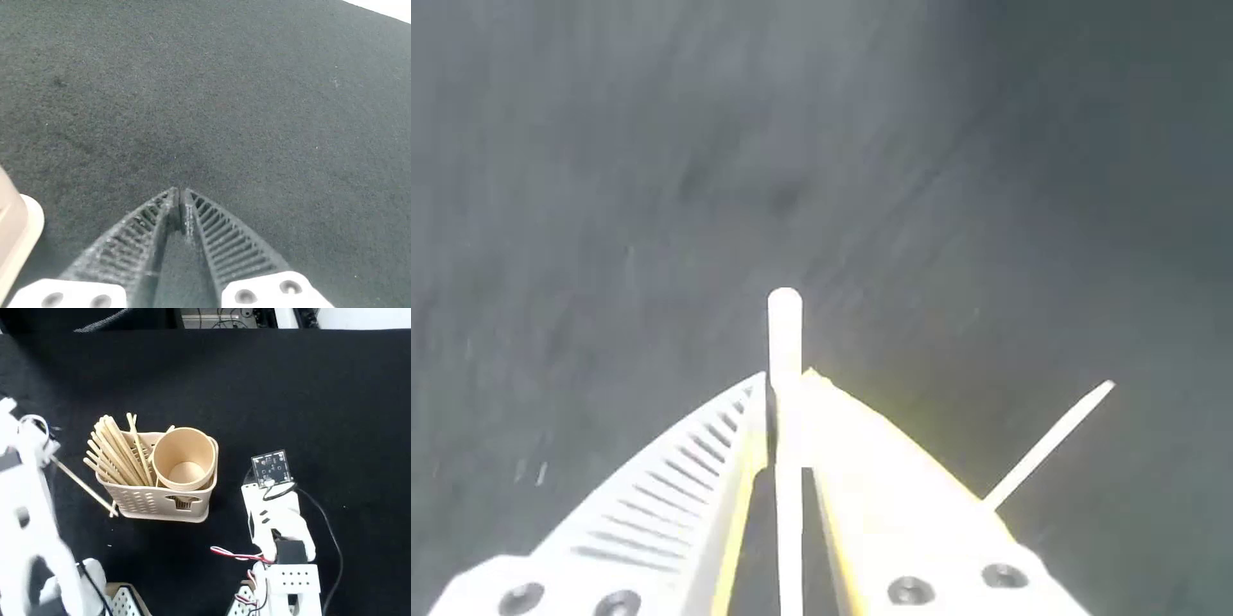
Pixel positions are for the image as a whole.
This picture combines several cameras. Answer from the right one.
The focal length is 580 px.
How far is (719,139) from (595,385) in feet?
0.37

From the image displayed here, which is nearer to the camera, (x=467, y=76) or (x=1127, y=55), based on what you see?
(x=467, y=76)

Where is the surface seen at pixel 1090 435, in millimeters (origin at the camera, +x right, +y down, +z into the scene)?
(131, 63, 271)

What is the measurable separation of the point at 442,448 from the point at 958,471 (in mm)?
201

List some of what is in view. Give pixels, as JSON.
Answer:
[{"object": "wooden chopstick", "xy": [785, 328]}]

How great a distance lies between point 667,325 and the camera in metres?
0.23

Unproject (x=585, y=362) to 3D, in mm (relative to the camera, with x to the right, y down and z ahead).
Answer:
(-84, 24, 223)

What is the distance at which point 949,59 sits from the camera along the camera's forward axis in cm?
27.5

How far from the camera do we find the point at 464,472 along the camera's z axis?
20.8 cm

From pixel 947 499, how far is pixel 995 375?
18.3 cm

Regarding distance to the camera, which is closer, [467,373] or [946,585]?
[946,585]

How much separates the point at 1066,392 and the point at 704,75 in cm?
21.4

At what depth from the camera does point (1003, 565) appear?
0.08 m

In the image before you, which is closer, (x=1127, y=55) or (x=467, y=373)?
(x=467, y=373)

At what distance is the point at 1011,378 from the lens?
26.5 cm

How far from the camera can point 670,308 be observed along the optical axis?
0.23 m

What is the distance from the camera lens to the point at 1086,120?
0.29m

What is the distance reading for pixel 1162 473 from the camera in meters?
0.28
